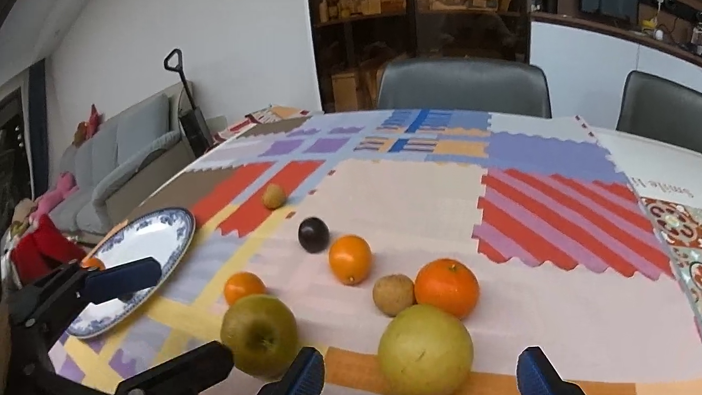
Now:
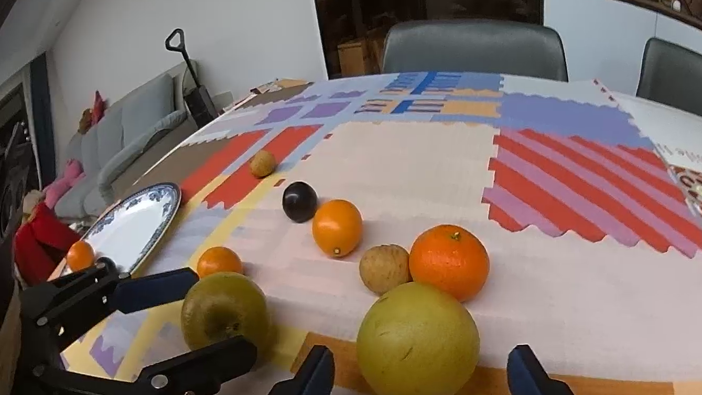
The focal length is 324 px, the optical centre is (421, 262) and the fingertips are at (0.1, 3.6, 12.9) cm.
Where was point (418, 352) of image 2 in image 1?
[429, 356]
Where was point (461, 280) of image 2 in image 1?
[457, 303]
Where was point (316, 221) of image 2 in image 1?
[332, 253]
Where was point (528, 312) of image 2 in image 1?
[511, 328]
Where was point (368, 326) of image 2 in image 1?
[390, 336]
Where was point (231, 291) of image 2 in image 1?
[269, 310]
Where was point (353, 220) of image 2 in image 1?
[365, 253]
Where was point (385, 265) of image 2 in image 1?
[395, 290]
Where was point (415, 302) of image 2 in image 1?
[425, 319]
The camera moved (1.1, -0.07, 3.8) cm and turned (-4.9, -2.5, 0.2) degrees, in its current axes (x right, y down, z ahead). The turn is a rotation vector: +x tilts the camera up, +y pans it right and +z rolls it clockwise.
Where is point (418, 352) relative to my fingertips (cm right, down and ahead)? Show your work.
In image 1: (429, 356)
Lens distortion: small
Without the rotation = (429, 356) rotated by (4.9, 2.5, -0.2) degrees = (443, 327)
Parallax in x = 443 - 418 = 25 px
Pixels from centre = 443 - 421 = 22 px
Depth = (focal length * move right - pixels from centre * move ahead) / parallax = (324 * 1.1 - 22 * 3.8) / 25 = (356.4 - 83.6) / 25 = 272.8 / 25 = 10.9 cm
Right of the camera = (x - centre x) * depth / focal length = (418 - 421) * 10.9 / 324 = -0.1 cm
Down from the camera = (y - centre y) * depth / focal length = (352 - 262) * 10.9 / 324 = 3.0 cm
Offset = (right, down, depth) - fingertips = (-0.1, 3.0, 10.9) - (0.1, 3.6, 12.9) = (-0.2, -0.6, -2.0) cm
Would the fingertips close on that exact spot? maybe
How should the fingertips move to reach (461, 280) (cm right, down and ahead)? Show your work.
In image 1: (457, 303)
Lens distortion: too large to triangulate
Depth: about 15.0 cm
Right of the camera = (x - centre x) * depth / focal length = (461 - 421) * 15.0 / 324 = 1.9 cm
Down from the camera = (y - centre y) * depth / focal length = (280 - 262) * 15.0 / 324 = 0.8 cm
Offset = (right, down, depth) - fingertips = (1.9, 0.8, 15.0) - (0.1, 3.6, 12.9) = (1.8, -2.8, 2.1) cm
Would the fingertips close on that exact spot? no
